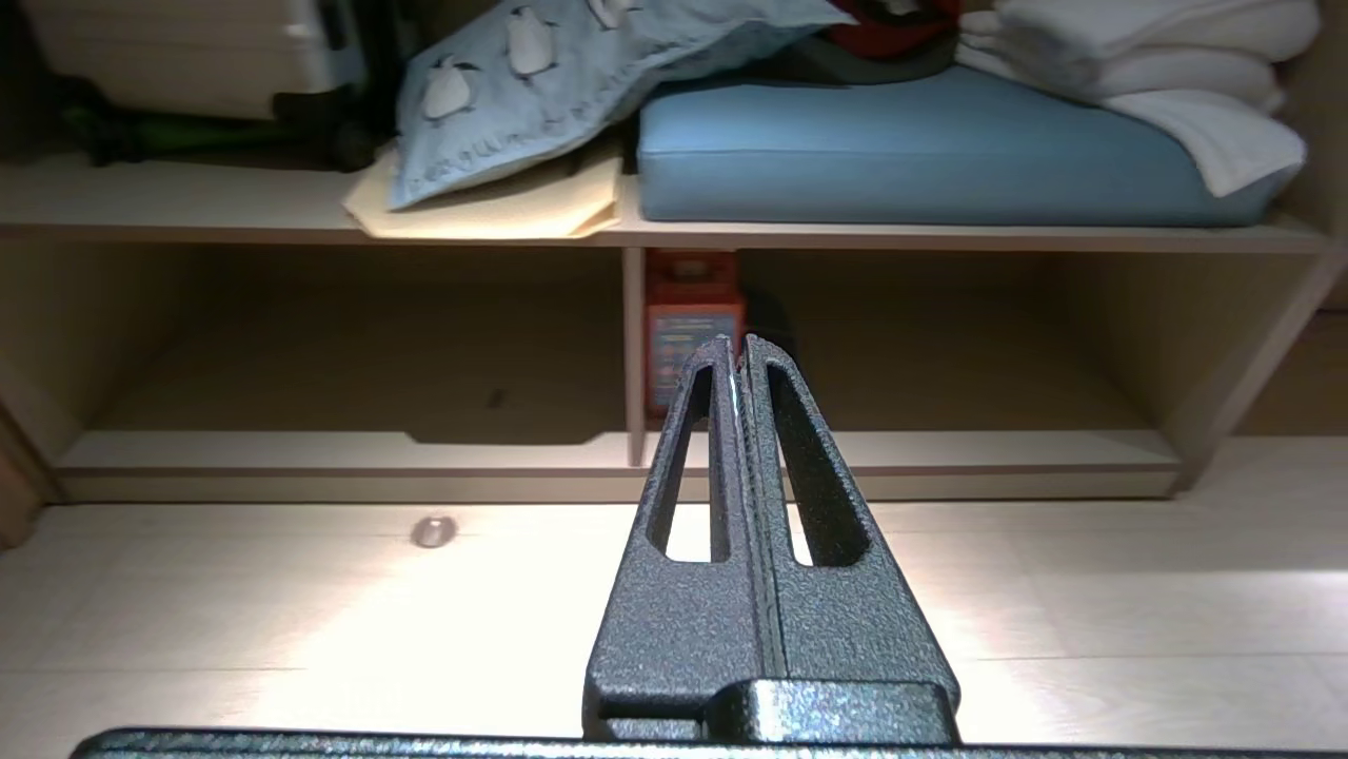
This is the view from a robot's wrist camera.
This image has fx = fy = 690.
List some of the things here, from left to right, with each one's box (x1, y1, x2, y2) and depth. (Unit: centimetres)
1. white storage box: [21, 0, 368, 119], 75.7 cm
2. yellow envelope: [343, 140, 622, 240], 76.7 cm
3. light blue penguin pillow: [391, 0, 852, 209], 78.8 cm
4. round metal door stopper: [411, 517, 457, 548], 95.2 cm
5. blue foam cushion: [639, 66, 1283, 227], 73.3 cm
6. red plastic container: [645, 249, 746, 415], 94.6 cm
7. white folded towel: [956, 42, 1307, 198], 72.6 cm
8. white folded towel: [960, 12, 1285, 113], 79.8 cm

